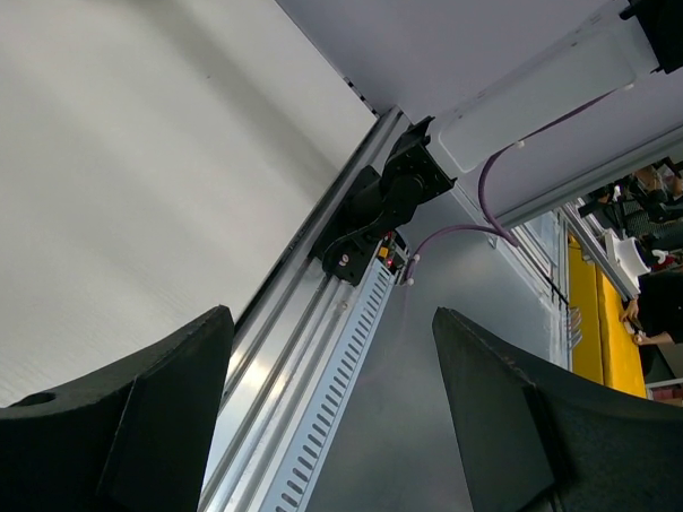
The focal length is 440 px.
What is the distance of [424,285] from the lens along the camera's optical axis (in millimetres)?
624

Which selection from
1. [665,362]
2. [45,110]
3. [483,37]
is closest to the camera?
[45,110]

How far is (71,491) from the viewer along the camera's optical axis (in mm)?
62

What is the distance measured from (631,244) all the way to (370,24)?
1032 millimetres

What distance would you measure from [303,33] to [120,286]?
1.868 feet

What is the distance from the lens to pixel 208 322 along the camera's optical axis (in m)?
0.13

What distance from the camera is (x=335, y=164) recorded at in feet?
1.96

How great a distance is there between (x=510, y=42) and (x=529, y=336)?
488 millimetres

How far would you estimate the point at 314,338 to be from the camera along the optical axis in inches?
17.72

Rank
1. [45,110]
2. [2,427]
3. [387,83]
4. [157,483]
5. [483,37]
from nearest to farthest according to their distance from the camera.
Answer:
[2,427] < [157,483] < [45,110] < [483,37] < [387,83]

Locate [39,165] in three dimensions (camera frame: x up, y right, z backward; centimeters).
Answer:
(7.0, -23.3, -33.6)

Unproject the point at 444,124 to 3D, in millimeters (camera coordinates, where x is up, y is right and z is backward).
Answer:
(129, 102, -435)

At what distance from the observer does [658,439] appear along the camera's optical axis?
47 mm

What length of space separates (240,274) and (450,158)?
239 mm

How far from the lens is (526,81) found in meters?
0.37

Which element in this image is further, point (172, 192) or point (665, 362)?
point (665, 362)

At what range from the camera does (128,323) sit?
0.33 meters

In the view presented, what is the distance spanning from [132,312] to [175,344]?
0.26 metres

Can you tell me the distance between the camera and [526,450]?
3.13 inches

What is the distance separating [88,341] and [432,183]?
1.145 feet

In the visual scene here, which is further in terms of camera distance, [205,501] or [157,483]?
[205,501]

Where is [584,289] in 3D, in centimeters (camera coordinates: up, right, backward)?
(-21.3, 151.7, -273.9)

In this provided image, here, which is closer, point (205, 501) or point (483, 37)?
point (205, 501)
